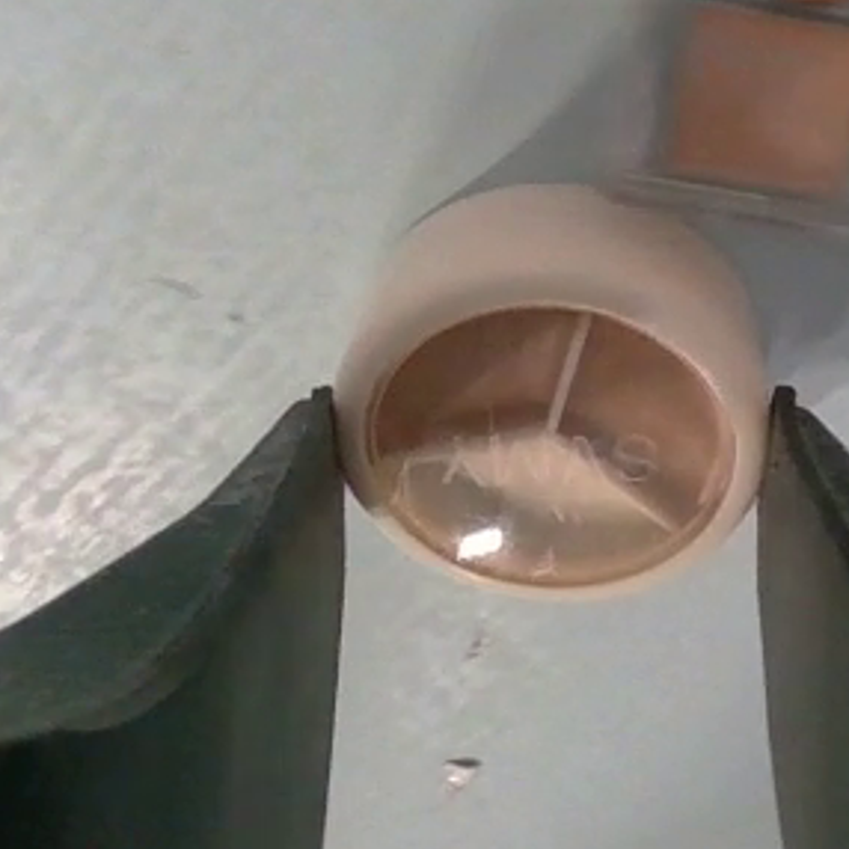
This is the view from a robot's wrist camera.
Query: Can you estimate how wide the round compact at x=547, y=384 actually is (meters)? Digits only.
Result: 0.045
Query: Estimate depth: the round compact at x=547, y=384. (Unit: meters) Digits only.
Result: 0.134
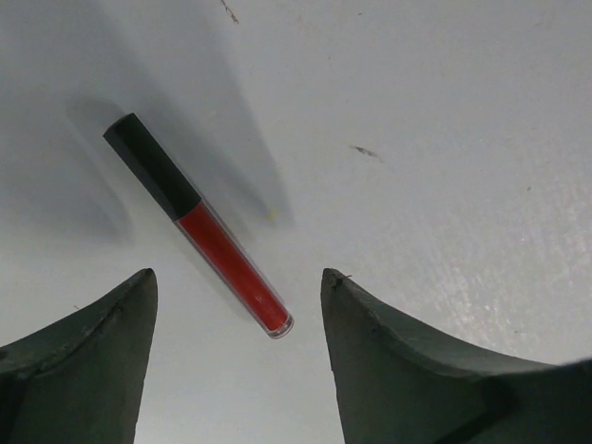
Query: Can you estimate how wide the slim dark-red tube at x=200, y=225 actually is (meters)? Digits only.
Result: 0.012
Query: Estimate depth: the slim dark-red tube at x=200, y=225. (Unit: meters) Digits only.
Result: 0.152
